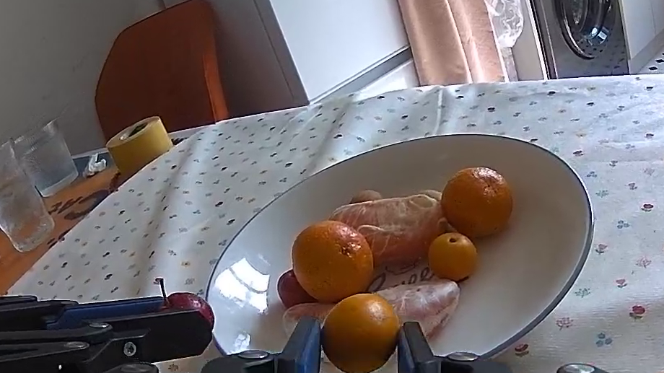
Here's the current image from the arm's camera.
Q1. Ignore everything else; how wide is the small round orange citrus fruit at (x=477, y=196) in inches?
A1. I'd say 1.5 inches.

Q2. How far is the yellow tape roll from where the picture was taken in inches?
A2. Close to 24.4 inches.

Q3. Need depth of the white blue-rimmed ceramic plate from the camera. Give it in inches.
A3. It's roughly 10.2 inches from the lens.

